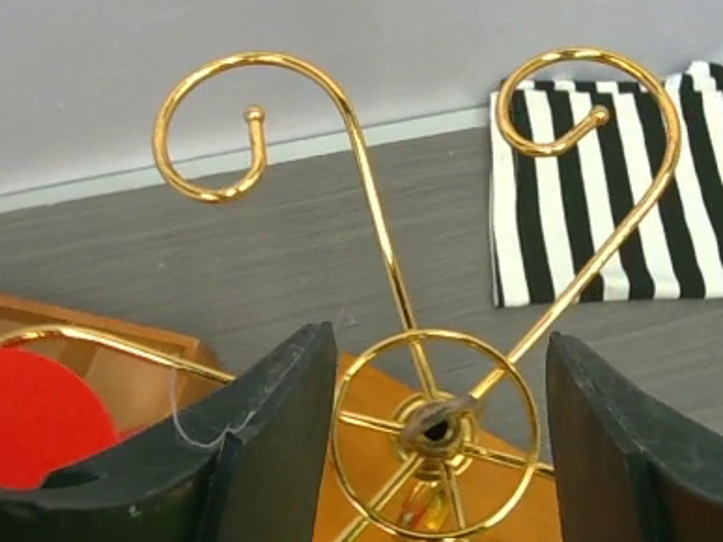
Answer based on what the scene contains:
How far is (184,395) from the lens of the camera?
50.2cm

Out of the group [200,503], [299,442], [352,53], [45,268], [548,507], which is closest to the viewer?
[200,503]

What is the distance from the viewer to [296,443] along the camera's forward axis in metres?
0.12

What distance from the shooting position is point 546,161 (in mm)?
574

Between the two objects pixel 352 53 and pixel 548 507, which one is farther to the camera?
pixel 352 53

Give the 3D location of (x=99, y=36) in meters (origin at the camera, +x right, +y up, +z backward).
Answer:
(-0.168, 0.152, -0.493)

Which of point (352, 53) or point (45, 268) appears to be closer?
point (352, 53)

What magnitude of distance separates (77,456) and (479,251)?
0.42 meters

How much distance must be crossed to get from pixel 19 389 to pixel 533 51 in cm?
49.5

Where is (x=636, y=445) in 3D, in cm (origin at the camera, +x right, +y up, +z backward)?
(3.3, -2.1, -8.4)

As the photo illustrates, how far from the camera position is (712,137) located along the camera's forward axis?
57.4cm

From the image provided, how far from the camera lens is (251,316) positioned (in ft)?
1.82

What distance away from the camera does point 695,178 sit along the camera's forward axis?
0.56 m

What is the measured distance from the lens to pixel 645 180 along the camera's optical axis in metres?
0.56

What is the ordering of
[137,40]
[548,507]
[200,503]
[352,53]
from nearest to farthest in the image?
1. [200,503]
2. [548,507]
3. [137,40]
4. [352,53]

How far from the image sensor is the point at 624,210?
21.96 inches

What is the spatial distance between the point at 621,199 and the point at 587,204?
0.092ft

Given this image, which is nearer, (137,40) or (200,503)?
(200,503)

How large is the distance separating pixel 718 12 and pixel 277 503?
0.60 metres

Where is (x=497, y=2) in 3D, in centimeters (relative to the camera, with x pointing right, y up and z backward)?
(9.9, 19.4, -51.9)

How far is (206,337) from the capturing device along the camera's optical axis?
0.55 m

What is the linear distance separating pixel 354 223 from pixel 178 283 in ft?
0.46

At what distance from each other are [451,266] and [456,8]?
0.621 feet
